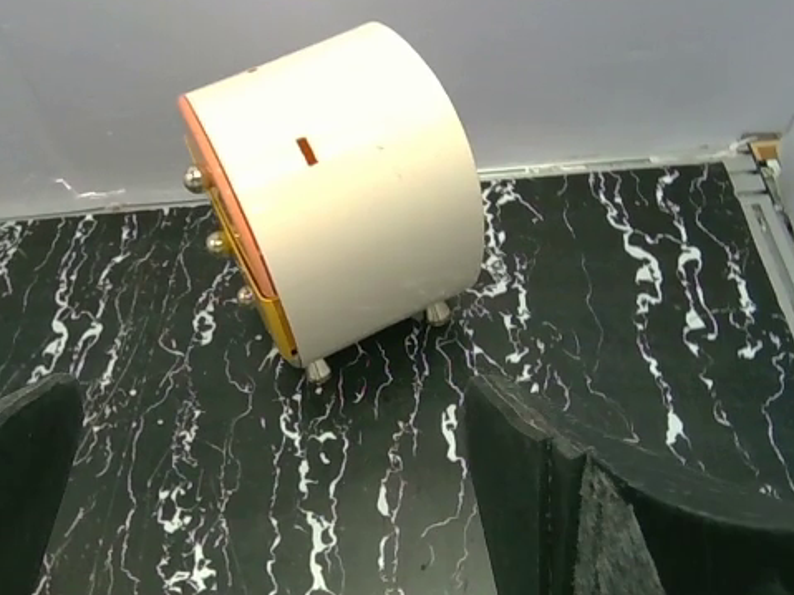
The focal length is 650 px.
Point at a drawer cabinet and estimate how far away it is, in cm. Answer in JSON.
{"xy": [347, 199], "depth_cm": 43.9}
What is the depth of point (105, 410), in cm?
64.3
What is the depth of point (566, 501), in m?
0.095
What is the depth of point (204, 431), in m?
0.607
